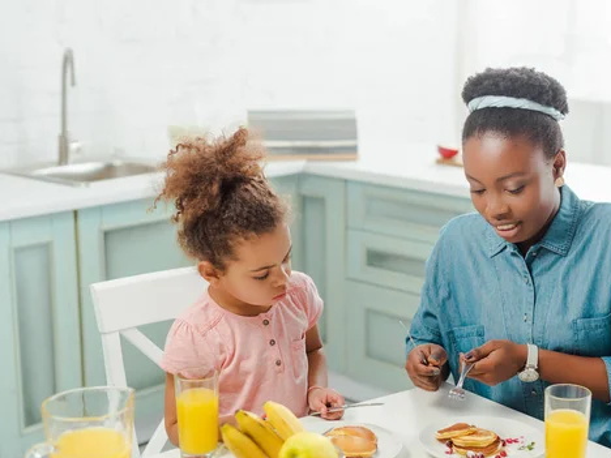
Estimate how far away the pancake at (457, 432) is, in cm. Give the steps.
Endpoints: (436, 439), (475, 426)
Real size: about 5.7 cm
Apparent size = sqrt((475 - 436)^2 + (439 - 426)^2) = 41 px
Focal length: about 1030 px
Depth = focal length * real size / apparent size = 1030 * 5.7 / 41 = 143.2 cm
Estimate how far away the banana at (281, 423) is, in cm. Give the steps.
Endpoints: (267, 401), (294, 434)
Real size: about 5.1 cm
Apparent size = sqrt((294 - 267)^2 + (434 - 401)^2) = 43 px
Depth = focal length * real size / apparent size = 1030 * 5.1 / 43 = 122.2 cm
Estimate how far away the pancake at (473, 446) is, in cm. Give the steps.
Endpoints: (452, 446), (500, 444)
Real size: about 6.4 cm
Apparent size = sqrt((500 - 452)^2 + (446 - 444)^2) = 48 px
Depth = focal length * real size / apparent size = 1030 * 6.4 / 48 = 137.3 cm
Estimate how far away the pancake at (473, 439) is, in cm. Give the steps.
Endpoints: (451, 439), (499, 438)
Real size: about 6.3 cm
Apparent size = sqrt((499 - 451)^2 + (439 - 438)^2) = 48 px
Depth = focal length * real size / apparent size = 1030 * 6.3 / 48 = 135.2 cm
